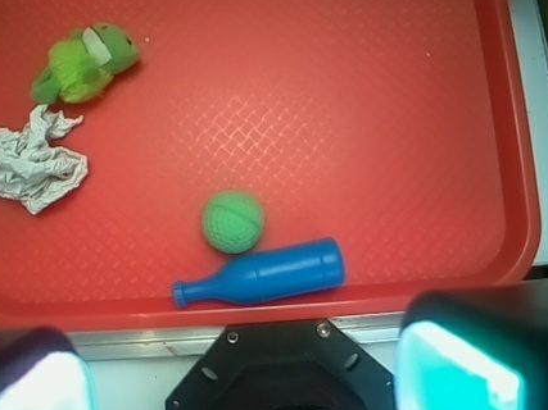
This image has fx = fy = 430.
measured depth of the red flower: Red flower not found
fuzzy yellow-green plush toy pixel: (86,63)
depth at the white paper: 26.6 centimeters
the teal knitted ball at (234,221) / the surface at (48,71) distance: 16.1 centimeters
